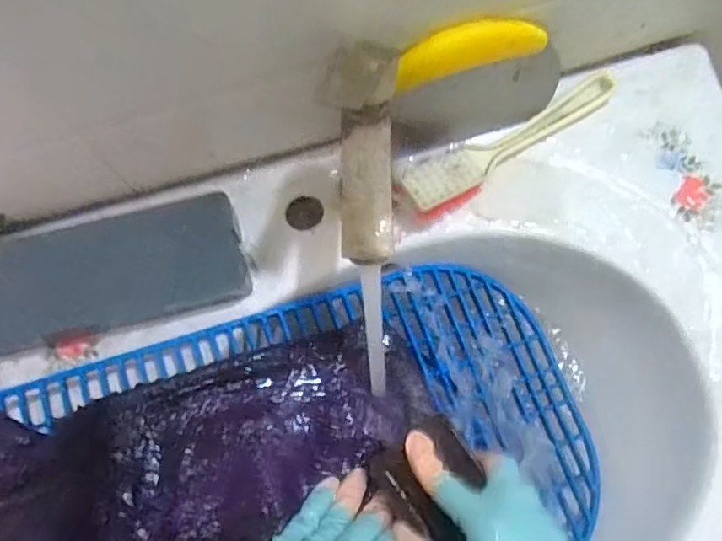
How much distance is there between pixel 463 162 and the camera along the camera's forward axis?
0.452 m

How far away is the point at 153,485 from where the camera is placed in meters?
0.387

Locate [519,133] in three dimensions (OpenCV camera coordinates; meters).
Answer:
(0.127, -0.110, 0.475)

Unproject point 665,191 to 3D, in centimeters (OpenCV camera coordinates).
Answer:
(24.3, -6.3, 47.1)

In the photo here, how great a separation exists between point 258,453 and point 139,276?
164mm

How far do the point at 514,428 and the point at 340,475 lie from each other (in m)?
0.147

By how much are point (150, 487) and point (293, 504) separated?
9.5 centimetres

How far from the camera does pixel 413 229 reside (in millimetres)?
468

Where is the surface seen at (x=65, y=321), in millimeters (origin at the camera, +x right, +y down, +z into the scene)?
(-224, 39, 448)

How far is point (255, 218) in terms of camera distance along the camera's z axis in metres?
0.475

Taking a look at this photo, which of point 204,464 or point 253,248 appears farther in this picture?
point 253,248

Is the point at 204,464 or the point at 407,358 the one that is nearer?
the point at 204,464

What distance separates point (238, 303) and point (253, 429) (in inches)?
3.85

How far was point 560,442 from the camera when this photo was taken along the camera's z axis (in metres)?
0.468

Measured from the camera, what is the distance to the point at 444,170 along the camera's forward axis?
447 mm

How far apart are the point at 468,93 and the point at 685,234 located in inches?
8.03

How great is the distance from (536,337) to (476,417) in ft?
0.283

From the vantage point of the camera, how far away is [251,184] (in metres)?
0.479

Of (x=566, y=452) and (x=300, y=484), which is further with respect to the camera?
(x=566, y=452)

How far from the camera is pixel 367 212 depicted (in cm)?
33.9

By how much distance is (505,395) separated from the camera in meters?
0.476
